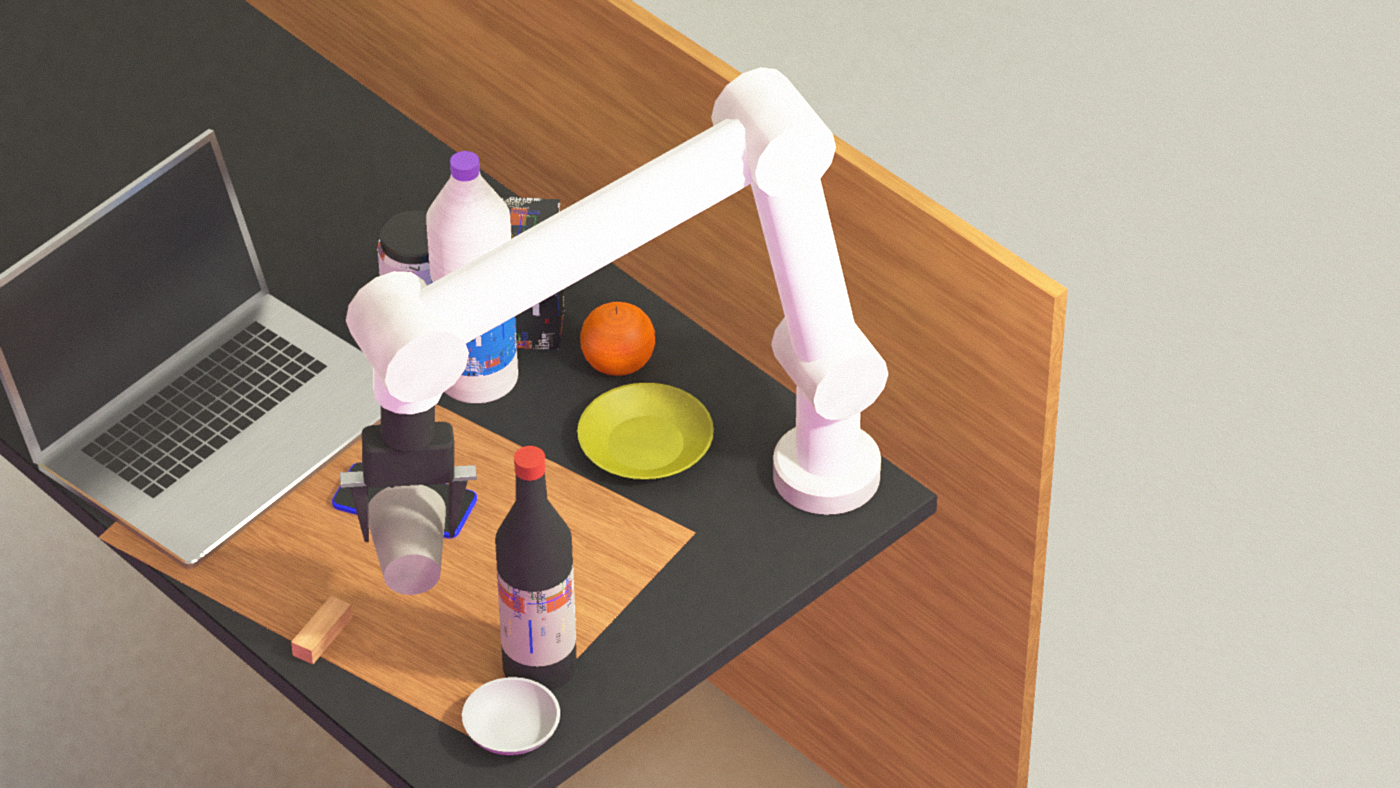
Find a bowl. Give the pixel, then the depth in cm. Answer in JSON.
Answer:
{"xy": [511, 715], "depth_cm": 403.0}

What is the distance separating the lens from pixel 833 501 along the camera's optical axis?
421.5 centimetres

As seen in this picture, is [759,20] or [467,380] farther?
[759,20]

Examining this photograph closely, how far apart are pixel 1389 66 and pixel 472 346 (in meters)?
2.234

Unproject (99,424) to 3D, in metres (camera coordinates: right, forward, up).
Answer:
(-0.647, 4.318, -0.033)

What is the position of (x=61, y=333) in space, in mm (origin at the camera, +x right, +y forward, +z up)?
(-679, 4259, 64)

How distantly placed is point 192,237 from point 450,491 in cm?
56.2

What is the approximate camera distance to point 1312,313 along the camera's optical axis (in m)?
5.680

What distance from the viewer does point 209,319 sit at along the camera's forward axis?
4.408 meters

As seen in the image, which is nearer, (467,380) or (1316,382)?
(467,380)

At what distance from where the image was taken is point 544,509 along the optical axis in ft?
12.831

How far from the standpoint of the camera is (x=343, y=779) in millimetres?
5077

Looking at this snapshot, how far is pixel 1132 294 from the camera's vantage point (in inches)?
224.80

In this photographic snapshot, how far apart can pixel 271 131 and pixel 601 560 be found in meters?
0.795

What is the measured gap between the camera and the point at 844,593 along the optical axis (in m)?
4.822

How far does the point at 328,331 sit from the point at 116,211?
28.6cm

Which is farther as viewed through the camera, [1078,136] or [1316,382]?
[1078,136]

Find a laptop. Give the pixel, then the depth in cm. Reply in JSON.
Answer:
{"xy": [173, 364], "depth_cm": 438.3}

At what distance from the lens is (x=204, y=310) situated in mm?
4400
